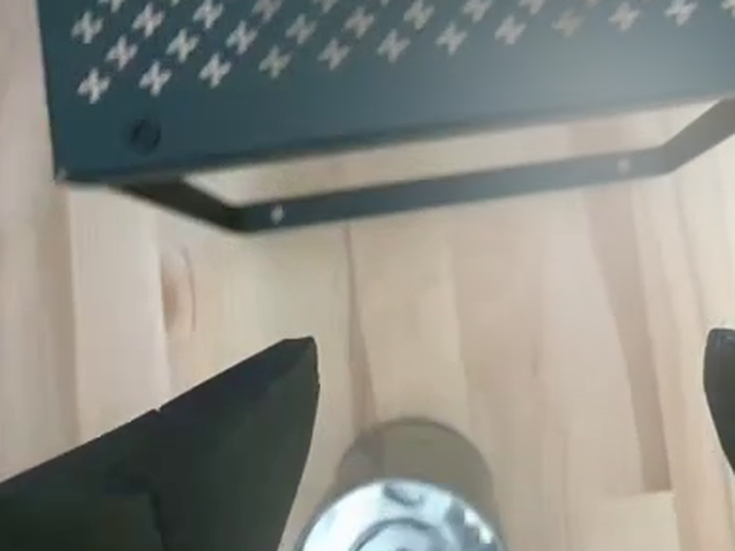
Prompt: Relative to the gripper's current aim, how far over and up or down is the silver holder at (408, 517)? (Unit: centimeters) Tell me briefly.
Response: It needs 2.7 centimeters to the left and 9.6 centimeters down.

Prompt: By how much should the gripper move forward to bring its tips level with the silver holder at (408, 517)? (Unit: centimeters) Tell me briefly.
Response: Still 6.2 centimeters.

